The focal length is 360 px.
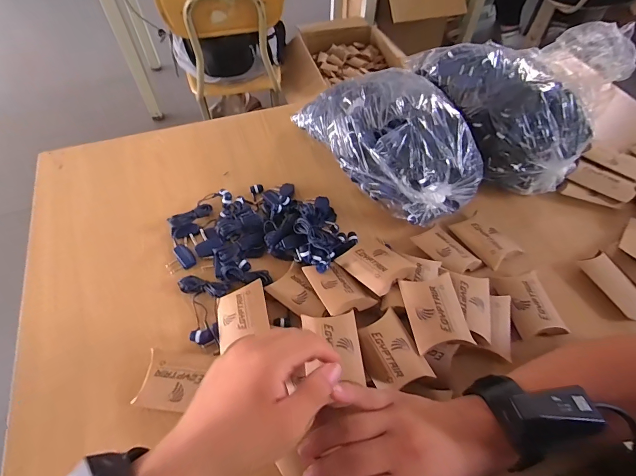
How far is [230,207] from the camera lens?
48.5 cm

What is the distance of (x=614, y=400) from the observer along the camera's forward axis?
30.4cm

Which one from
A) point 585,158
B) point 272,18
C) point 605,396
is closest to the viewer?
point 605,396

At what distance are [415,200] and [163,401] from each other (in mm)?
348

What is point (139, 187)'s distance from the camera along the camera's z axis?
0.53 metres

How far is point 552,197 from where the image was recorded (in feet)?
1.68

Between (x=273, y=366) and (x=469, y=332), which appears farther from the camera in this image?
(x=469, y=332)

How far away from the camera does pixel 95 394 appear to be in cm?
35.2

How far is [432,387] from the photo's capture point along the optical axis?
36.1 cm

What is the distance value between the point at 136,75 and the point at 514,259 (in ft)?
6.00

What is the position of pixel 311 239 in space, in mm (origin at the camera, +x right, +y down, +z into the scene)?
(-8, 1, 412)

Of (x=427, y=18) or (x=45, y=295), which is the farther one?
(x=427, y=18)

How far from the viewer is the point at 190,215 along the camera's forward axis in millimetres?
464

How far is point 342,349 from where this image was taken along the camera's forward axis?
0.34 meters

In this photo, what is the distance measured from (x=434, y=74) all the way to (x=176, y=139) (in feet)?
1.36

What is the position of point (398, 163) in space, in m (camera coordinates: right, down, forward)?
(0.095, -0.087, 0.419)

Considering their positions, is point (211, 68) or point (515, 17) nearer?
point (211, 68)

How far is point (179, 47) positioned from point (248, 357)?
137.0cm

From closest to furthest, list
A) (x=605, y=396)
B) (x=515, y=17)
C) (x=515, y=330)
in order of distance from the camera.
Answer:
(x=605, y=396), (x=515, y=330), (x=515, y=17)

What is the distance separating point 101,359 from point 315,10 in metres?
2.50

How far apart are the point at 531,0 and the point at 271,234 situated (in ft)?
7.78

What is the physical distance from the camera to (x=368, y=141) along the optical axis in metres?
0.42

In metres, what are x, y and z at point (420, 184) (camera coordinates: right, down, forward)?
(0.122, -0.064, 0.425)
